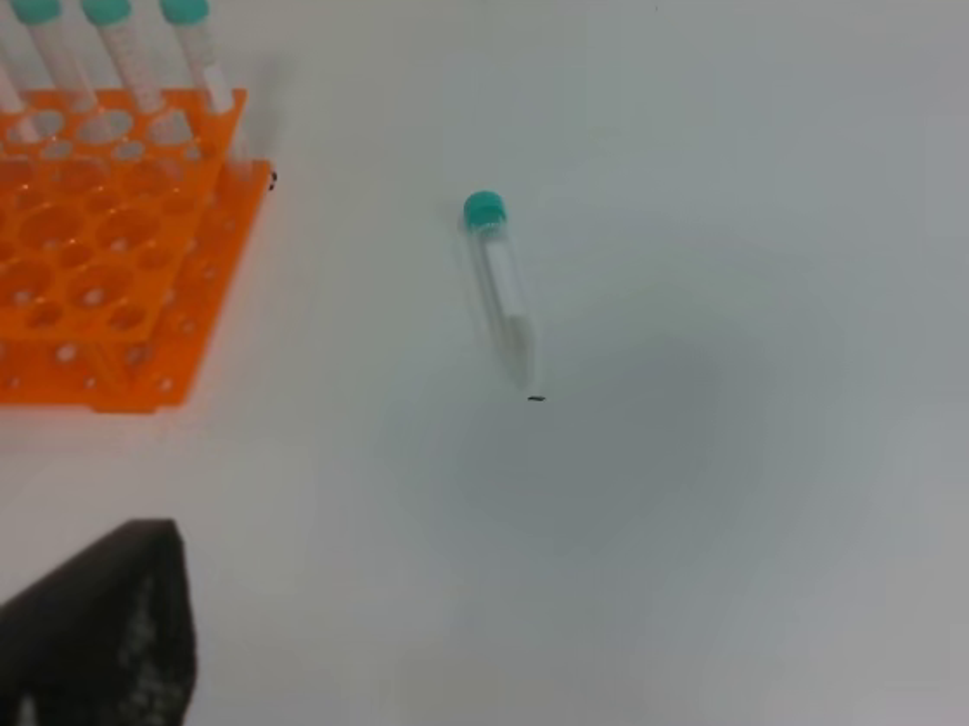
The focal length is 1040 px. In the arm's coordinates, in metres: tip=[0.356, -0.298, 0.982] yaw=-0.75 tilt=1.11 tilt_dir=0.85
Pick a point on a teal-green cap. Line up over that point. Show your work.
Teal-green cap: at (182, 0)
Going straight down, the gripper lands: below the image
Gap right in the image ≈ -0.180 m
Gap up in the image ≈ 0.375 m
Image right, in the arm's axes = (cos(yaw), sin(yaw)) = (cos(-0.75), sin(-0.75)) = (0.732, -0.682)
Image up, in the arm's axes = (-sin(yaw), cos(yaw)) = (0.682, 0.732)
Move = gap right × image right + gap up × image up = -0.180 × (0.732, -0.682) + 0.375 × (0.682, 0.732) = (0.124, 0.397) m
New position = tip + move = (0.356, -0.298) + (0.124, 0.397) = (0.480, 0.099) m
Distance to move = √(0.124² + 0.397²) = 0.416 m
Already lined up (within 0.02 m)? 0.416 ≥ 0.02, so no
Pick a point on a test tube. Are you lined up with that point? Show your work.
Test tube: at (106, 4)
Going straight down, the gripper lands: below the image
Gap right in the image ≈ -0.213 m
Gap up in the image ≈ 0.369 m
Image right, in the arm's axes = (cos(yaw), sin(yaw)) = (cos(-0.75), sin(-0.75)) = (0.732, -0.682)
Image up, in the arm's axes = (-sin(yaw), cos(yaw)) = (0.682, 0.732)
Move = gap right × image right + gap up × image up = -0.213 × (0.732, -0.682) + 0.369 × (0.682, 0.732) = (0.096, 0.415) m
New position = tip + move = (0.356, -0.298) + (0.096, 0.415) = (0.452, 0.117) m
Distance to move = √(0.096² + 0.415²) = 0.426 m
Lined up (within 0.02 m)? 0.426 ≥ 0.02, so no
